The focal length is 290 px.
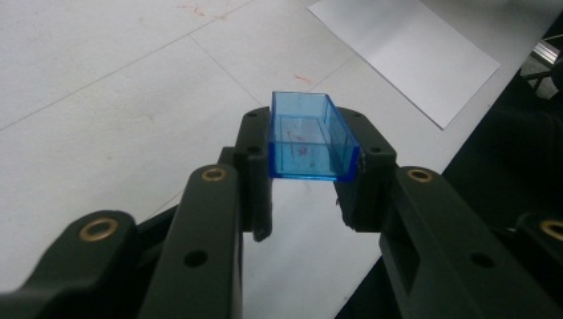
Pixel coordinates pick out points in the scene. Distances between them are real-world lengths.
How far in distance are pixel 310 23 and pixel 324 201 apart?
15.2 cm

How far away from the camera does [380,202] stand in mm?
91

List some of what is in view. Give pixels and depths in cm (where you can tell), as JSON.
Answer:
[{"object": "clear blue rectangular cap", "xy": [306, 136]}, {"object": "paper", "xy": [405, 40], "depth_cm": 25.1}]

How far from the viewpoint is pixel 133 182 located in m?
0.16

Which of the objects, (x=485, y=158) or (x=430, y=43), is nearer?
(x=485, y=158)

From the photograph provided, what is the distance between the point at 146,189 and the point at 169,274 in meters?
0.12

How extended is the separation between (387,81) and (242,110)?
119mm

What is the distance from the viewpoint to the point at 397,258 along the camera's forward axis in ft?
0.26

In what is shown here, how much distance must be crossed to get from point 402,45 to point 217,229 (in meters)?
0.25

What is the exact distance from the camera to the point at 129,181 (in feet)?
0.53

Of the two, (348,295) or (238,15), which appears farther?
(238,15)

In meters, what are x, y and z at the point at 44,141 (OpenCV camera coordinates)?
(-0.134, -0.010, 0.161)

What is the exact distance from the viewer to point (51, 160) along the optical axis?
0.517 feet

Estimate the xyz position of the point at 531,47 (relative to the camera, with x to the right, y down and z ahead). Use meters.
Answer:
(0.246, -0.111, 0.282)

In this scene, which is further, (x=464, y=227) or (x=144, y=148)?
(x=144, y=148)

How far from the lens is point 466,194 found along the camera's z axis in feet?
0.70

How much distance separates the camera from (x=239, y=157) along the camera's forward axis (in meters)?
0.09

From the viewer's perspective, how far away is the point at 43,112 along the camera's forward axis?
0.17 metres
